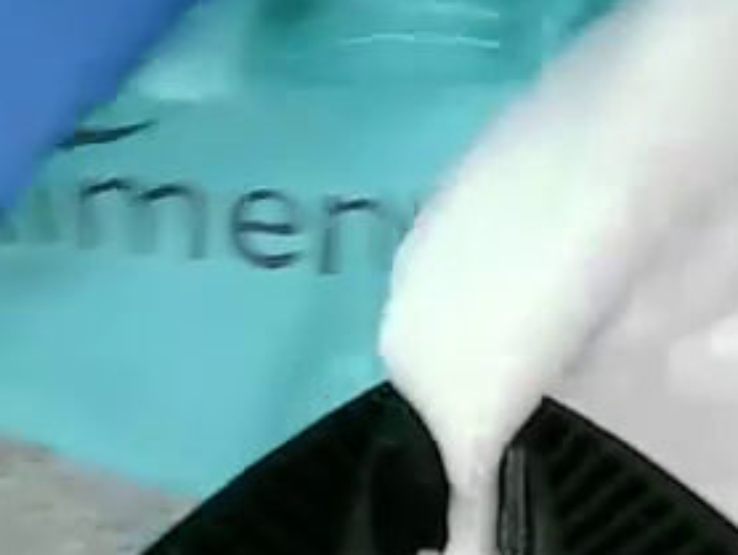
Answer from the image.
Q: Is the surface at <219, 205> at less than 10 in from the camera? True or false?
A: True
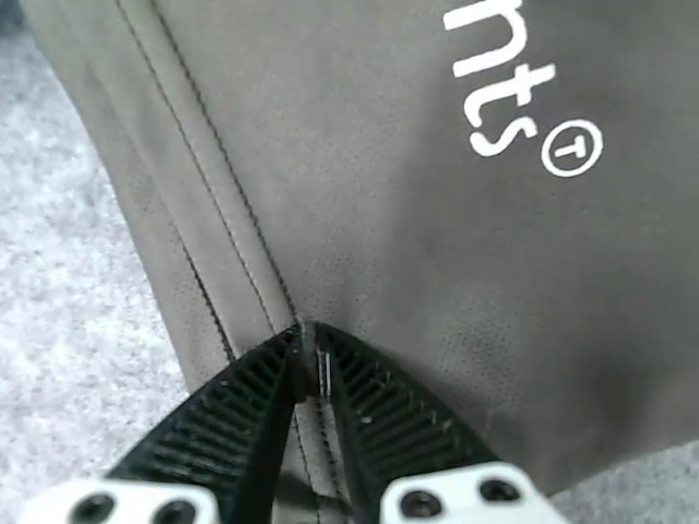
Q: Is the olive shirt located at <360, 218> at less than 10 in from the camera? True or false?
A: True
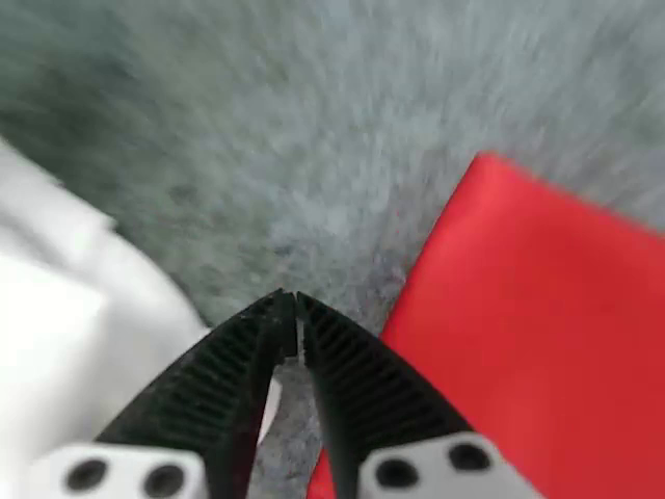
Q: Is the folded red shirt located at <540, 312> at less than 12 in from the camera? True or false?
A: True
